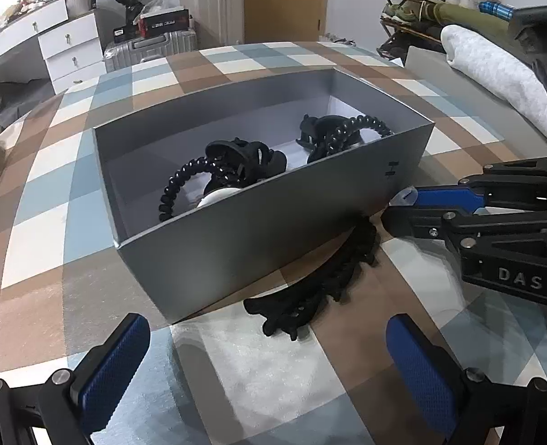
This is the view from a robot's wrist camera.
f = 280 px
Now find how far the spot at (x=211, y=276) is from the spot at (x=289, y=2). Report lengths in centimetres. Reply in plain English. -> Straight line: 244.3 centimetres.
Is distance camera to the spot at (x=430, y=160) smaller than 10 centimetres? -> no
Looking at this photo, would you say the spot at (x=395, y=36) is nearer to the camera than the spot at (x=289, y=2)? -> yes
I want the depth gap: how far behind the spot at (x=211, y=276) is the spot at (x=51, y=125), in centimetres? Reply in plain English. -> Around 15.6 centimetres, I think.
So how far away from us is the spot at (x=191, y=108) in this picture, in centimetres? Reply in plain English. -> Estimated at 16.5 centimetres.
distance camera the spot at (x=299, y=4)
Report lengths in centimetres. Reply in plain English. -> The depth is 178.4 centimetres.
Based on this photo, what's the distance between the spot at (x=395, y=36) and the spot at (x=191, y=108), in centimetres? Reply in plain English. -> About 182.4 centimetres apart.
